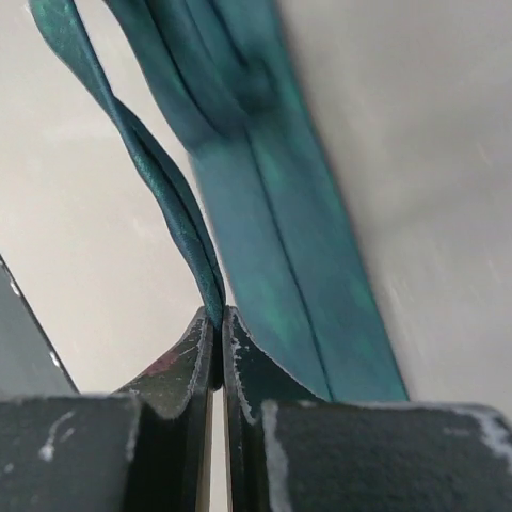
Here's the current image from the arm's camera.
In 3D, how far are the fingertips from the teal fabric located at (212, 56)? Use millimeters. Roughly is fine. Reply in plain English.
The gap between the jaw tips and the teal fabric located at (212, 56) is about 123 mm.
